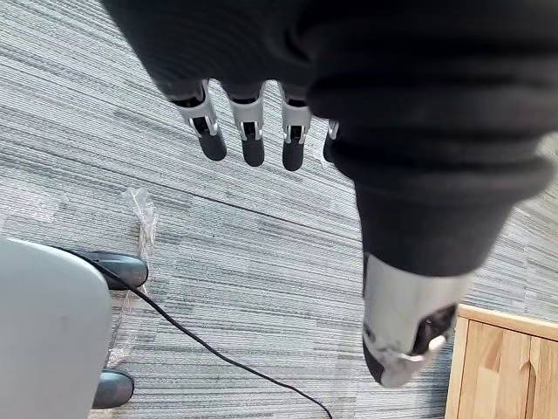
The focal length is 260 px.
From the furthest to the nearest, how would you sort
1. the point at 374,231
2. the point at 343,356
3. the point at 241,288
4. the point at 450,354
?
the point at 450,354 → the point at 343,356 → the point at 241,288 → the point at 374,231

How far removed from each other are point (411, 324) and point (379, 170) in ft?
0.142

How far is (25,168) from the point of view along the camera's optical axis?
0.447m

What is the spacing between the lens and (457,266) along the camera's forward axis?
6.1 cm

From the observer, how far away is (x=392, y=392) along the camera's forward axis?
2.529 feet

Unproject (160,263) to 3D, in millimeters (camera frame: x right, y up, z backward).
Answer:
(-252, -91, -533)

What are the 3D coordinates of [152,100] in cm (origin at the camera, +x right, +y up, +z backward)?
(-27.2, 23.8, -53.8)

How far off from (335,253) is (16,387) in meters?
0.640

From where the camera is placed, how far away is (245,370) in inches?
23.53

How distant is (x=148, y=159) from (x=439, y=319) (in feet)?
1.896

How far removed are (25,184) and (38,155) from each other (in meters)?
0.054

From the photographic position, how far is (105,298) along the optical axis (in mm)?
178

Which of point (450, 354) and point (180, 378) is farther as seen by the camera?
point (450, 354)

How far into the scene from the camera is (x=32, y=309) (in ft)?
0.509

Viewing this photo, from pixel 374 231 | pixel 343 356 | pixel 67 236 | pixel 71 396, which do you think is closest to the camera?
pixel 374 231

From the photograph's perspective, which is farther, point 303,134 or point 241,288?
point 241,288

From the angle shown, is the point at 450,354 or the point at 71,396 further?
the point at 450,354

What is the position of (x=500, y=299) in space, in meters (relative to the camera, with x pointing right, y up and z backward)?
(0.830, -0.315, -1.018)

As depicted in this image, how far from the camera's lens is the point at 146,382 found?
0.505 meters

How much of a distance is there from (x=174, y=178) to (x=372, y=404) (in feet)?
2.591

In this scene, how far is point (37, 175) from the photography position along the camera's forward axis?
1.489 ft

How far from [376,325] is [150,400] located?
60.3 centimetres

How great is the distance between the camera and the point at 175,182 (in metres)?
0.552
